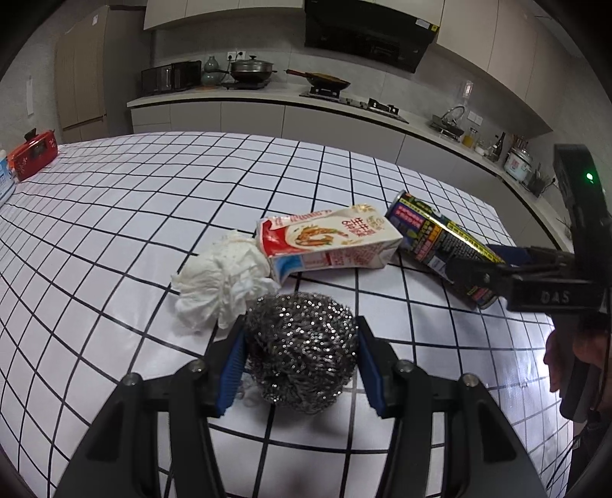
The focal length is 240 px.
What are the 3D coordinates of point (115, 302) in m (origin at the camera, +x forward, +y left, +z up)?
(0.134, 0.138, -0.030)

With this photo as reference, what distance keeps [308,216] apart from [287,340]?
129mm

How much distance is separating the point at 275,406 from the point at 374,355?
0.227 feet

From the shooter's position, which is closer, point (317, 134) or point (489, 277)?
point (489, 277)

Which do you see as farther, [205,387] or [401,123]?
[401,123]

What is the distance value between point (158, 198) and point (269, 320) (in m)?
0.221

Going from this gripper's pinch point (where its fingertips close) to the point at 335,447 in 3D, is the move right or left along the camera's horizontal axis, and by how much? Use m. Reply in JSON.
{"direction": "right", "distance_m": 0.020}

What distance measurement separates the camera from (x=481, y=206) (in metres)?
0.363

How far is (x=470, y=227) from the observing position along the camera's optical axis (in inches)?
11.36

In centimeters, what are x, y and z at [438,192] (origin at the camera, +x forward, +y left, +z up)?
(34.5, -24.2, 12.2)

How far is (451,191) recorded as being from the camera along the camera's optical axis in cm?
36.7

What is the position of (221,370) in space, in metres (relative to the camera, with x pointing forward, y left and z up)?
(0.072, 0.027, -0.037)

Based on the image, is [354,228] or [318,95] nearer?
[354,228]

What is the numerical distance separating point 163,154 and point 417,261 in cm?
39.0

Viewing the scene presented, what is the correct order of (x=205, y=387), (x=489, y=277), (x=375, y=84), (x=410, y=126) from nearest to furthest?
(x=205, y=387), (x=489, y=277), (x=410, y=126), (x=375, y=84)

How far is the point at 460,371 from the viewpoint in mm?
135

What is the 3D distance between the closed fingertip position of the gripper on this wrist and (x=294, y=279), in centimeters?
5.1

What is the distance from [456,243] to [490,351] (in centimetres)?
10.6

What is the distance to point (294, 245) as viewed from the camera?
157 mm

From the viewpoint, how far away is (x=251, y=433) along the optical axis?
0.325 ft

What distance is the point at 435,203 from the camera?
0.312 m

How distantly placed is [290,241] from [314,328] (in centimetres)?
8.4

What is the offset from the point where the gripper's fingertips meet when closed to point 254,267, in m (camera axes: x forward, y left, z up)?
(0.000, 0.025, 0.032)

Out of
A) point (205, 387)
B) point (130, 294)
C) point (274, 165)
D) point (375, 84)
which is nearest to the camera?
point (205, 387)

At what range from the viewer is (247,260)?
13.0 centimetres

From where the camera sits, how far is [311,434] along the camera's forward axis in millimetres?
103

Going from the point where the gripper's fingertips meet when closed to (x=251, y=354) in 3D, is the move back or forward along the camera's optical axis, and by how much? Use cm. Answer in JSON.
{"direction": "back", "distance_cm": 3.5}
